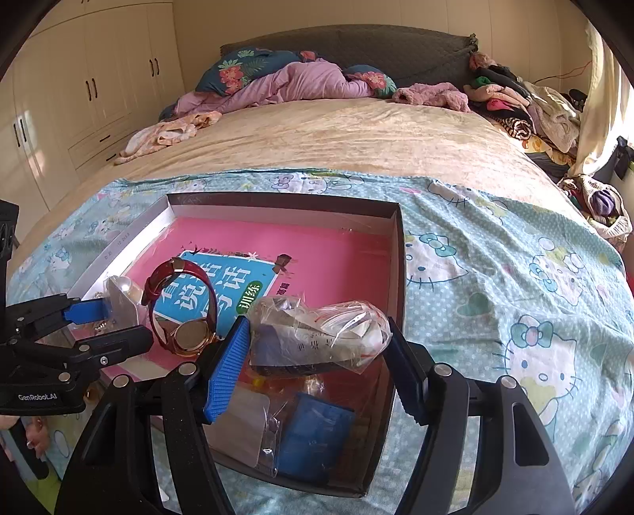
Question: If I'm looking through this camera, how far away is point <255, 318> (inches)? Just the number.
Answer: 4.3

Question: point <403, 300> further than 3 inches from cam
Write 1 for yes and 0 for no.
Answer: 1

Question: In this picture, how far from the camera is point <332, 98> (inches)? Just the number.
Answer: 44.9

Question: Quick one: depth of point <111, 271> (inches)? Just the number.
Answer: 8.4

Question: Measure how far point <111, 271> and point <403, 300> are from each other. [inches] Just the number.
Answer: 11.9

